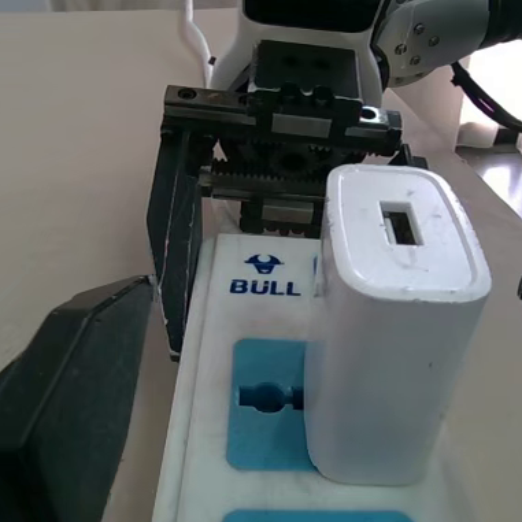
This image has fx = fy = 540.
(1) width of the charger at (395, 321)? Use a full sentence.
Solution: The width across the charger at (395, 321) works out to 1.0 in.
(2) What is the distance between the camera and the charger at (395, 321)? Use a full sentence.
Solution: In this image, the depth of the charger at (395, 321) is roughly 3.4 in.
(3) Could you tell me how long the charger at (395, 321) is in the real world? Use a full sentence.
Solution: Taking its longest dimension, the charger at (395, 321) measures about 2.5 in.
